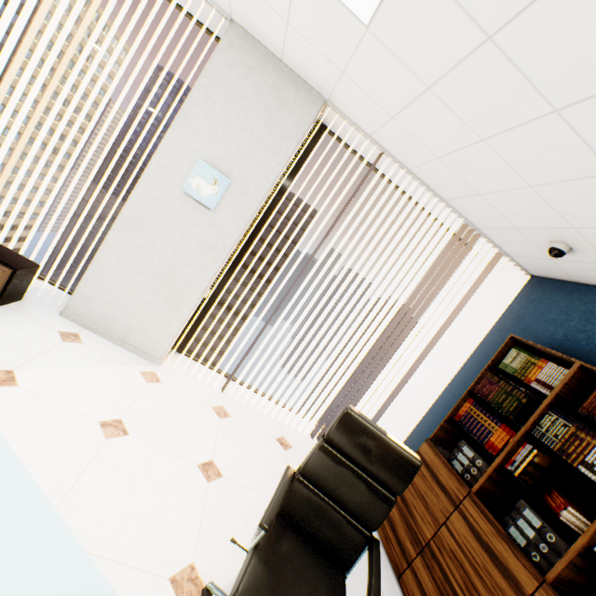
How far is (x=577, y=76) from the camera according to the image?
4.25ft

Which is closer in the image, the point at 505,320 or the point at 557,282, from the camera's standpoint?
the point at 557,282

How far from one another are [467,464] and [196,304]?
2763mm

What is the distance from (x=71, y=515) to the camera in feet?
4.84

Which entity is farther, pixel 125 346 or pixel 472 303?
pixel 472 303

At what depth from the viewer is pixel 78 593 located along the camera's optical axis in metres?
0.69

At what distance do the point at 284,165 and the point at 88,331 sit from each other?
7.95ft

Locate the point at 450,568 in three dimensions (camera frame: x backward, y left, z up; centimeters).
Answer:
(-211, -108, -191)

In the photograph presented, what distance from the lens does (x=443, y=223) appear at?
358cm

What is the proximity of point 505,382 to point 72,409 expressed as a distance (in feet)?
11.0

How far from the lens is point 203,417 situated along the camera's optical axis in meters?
2.72

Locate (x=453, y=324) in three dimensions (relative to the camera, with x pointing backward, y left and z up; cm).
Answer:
(-395, -205, -35)

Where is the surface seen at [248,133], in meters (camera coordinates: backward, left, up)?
(-2.68, 0.45, 1.48)

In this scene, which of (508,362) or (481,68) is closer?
(481,68)

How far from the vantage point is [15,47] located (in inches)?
1902

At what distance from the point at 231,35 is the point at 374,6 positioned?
4.86ft

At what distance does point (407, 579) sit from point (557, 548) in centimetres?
113

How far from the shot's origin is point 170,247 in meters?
2.79

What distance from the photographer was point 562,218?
2189mm

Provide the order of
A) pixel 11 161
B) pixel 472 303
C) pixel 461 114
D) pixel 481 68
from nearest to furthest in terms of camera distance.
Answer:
pixel 481 68
pixel 461 114
pixel 472 303
pixel 11 161

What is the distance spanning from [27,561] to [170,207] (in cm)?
255

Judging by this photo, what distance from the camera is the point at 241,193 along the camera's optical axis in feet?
9.11

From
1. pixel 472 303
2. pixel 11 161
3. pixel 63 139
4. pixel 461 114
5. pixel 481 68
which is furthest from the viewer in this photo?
pixel 63 139
